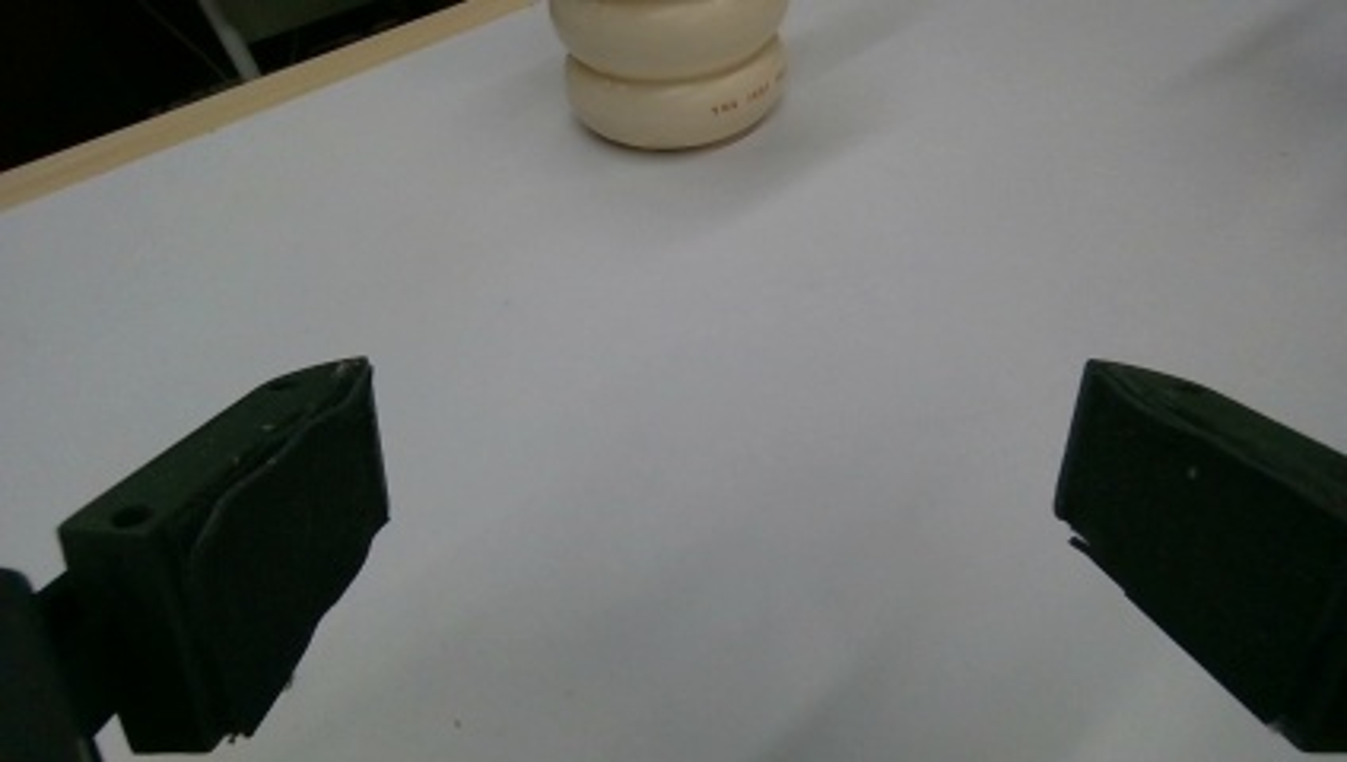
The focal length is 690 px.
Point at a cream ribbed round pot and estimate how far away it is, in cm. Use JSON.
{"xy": [675, 68], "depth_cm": 27.4}
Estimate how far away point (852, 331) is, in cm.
23.0
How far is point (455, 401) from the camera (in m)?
0.223
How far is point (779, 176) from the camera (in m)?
0.291
